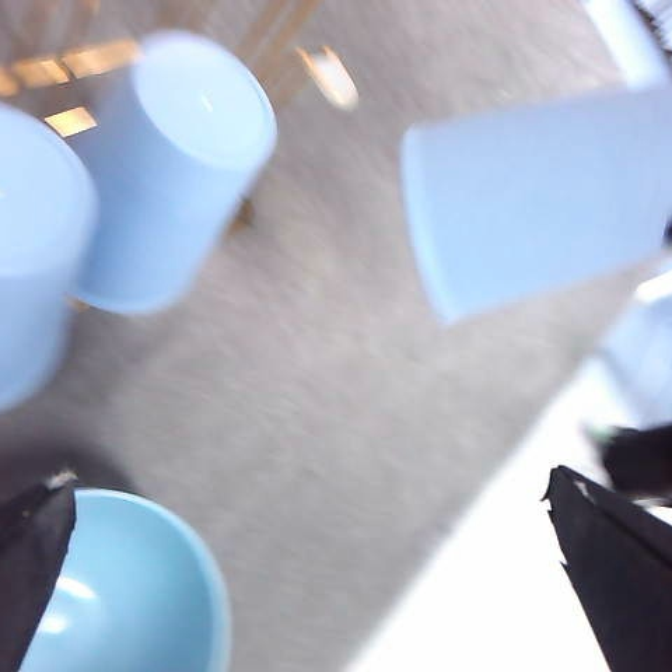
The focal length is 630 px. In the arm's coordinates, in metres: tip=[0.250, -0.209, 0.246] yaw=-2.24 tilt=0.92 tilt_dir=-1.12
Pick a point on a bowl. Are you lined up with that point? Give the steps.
Bowl: pixel (136, 590)
Spot straight below the gripper: (83, 575)
Gap right in the picture ≈ 0.023 m
Gap up in the picture ≈ -0.006 m
Picture right, in the arm's axes = (cos(yaw), sin(yaw)) = (cos(-2.24), sin(-2.24)) = (-0.620, -0.784)
Picture up, in the arm's axes = (-sin(yaw), cos(yaw)) = (0.784, -0.620)
Move = gap right * picture right + gap up * picture up = 0.023 * (-0.620, -0.784) + (-0.006) * (0.784, -0.620) = (-0.019, -0.014) m
Target = tip + move = (0.250, -0.209) + (-0.019, -0.014) = (0.231, -0.223) m
Distance to move = sqrt((-0.019)^2 + (-0.014)^2) = 0.024 m
Lined up (within 0.02 m)? 0.024 >= 0.02, so no
